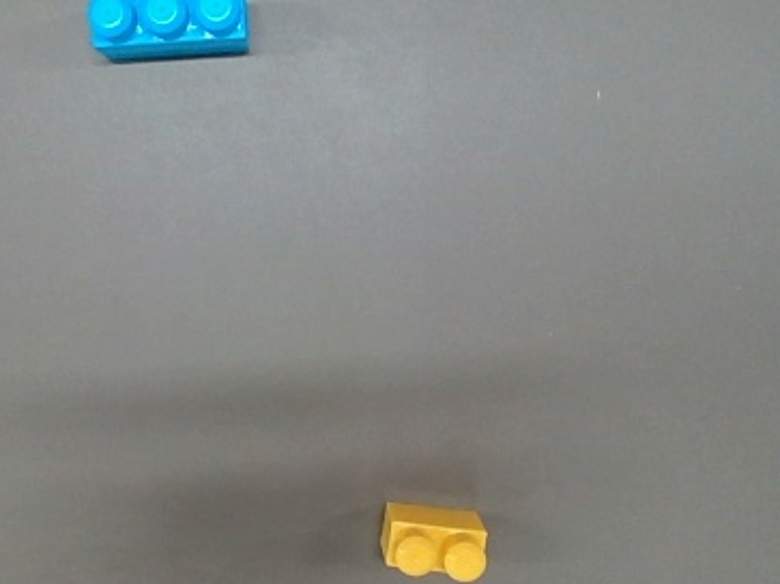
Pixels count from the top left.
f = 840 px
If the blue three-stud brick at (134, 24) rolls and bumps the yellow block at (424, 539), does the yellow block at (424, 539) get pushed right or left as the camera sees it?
Right.
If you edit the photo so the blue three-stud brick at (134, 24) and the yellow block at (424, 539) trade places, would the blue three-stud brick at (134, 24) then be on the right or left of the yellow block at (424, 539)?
Right.
